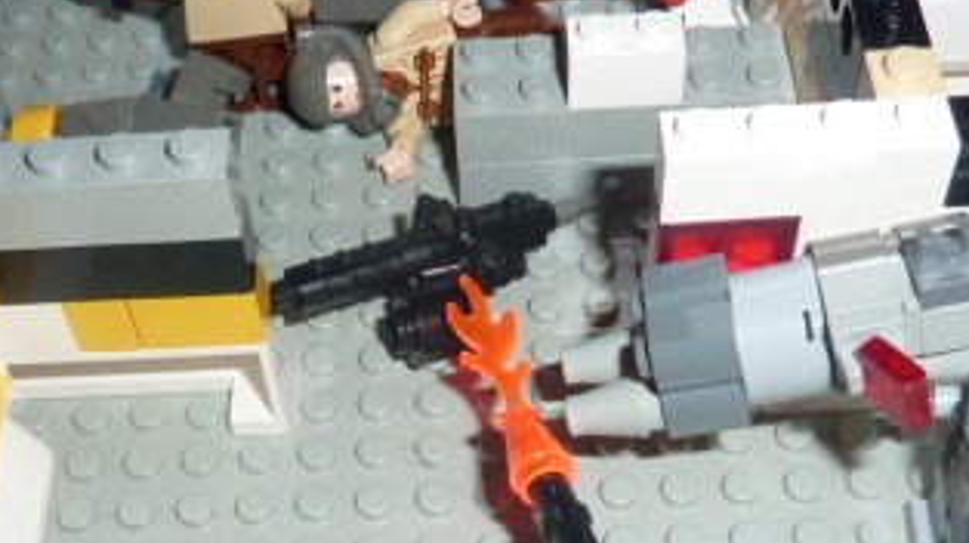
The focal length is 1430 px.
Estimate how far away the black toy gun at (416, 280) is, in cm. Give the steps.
Edges: (287, 323), (526, 192)
Actual size ≈ 3.9 cm
Size in pixels = √((526 - 287)² + (323 - 192)²) = 273 px
Distance = focal length × actual size / size in pixels = 1430 × 3.9 / 273 = 20.4 cm
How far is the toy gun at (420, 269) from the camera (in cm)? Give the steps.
Edges: (293, 322), (529, 193)
Actual size ≈ 3.9 cm
Size in pixels = √((529 - 293)² + (322 - 193)²) = 269 px
Distance = focal length × actual size / size in pixels = 1430 × 3.9 / 269 = 20.7 cm
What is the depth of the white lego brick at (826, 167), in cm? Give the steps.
Edges: (655, 186), (954, 171)
Actual size ≈ 3.4 cm
Size in pixels = √((954 - 655)² + (186 - 171)²) = 299 px
Distance = focal length × actual size / size in pixels = 1430 × 3.4 / 299 = 16.3 cm
